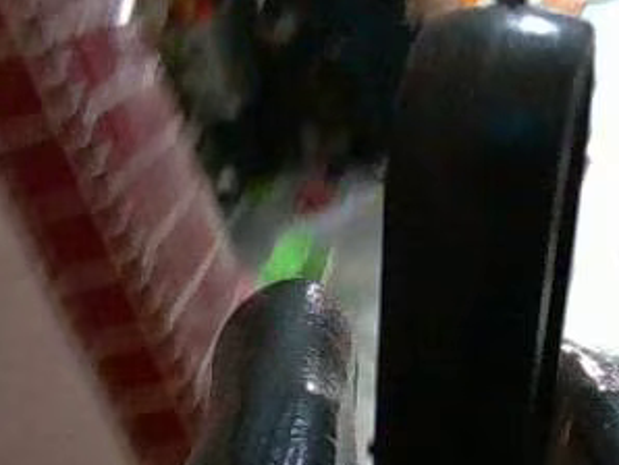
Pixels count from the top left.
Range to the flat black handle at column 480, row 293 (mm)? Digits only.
60

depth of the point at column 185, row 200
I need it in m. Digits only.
0.670

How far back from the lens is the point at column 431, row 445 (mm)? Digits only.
62

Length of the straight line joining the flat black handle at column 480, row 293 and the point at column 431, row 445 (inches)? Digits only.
0.5

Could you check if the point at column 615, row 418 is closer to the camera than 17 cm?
Yes

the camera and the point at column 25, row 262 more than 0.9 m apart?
No

